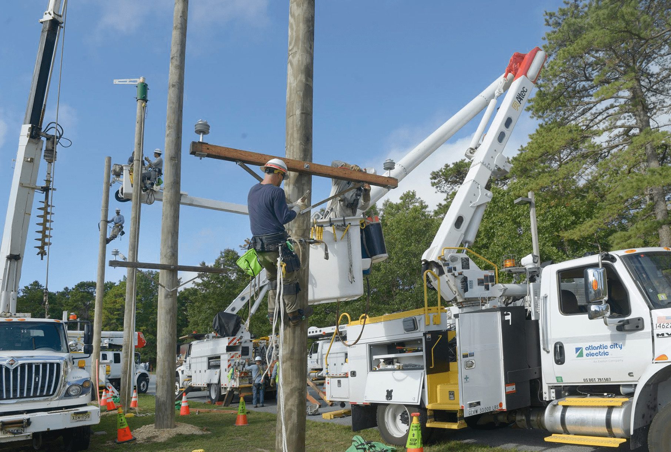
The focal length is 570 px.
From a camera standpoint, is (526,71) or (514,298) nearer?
(514,298)

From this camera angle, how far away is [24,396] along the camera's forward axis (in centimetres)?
876

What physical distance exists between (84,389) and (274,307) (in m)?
5.43

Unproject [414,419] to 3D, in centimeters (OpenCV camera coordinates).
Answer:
(103, 251, 734)

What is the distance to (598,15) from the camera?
19359mm

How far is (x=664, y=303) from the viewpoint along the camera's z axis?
630cm

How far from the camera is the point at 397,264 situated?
31.9m

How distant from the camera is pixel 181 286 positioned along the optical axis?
1080 centimetres

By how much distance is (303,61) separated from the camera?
19.0 ft

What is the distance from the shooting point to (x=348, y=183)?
7246 mm

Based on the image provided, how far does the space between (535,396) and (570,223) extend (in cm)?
1839

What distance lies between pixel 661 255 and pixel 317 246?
4.16 m

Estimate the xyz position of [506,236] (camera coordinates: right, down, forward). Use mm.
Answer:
(7315, 451, 24203)

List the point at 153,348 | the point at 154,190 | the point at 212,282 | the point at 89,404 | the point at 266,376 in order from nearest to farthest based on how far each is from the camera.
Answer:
1. the point at 89,404
2. the point at 154,190
3. the point at 266,376
4. the point at 212,282
5. the point at 153,348

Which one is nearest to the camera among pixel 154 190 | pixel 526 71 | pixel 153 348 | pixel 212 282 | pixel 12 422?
pixel 12 422

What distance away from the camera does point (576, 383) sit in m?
7.01

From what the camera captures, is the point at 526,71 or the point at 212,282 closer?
the point at 526,71

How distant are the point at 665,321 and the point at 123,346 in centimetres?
1241

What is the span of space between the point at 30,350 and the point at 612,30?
19.1 m

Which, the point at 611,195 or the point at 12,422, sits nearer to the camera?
the point at 12,422

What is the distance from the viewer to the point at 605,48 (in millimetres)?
19516

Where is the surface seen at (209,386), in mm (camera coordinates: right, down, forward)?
(-4427, 5640, 19953)

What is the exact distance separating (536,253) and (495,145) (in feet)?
9.39
